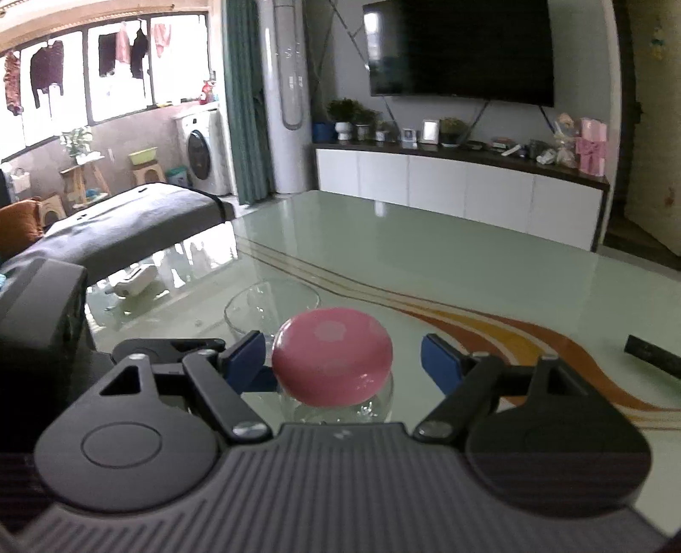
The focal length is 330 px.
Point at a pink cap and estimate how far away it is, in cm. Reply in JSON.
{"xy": [332, 362], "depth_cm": 15.2}
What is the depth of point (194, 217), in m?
1.283
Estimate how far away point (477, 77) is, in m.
1.871
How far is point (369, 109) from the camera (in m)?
2.695
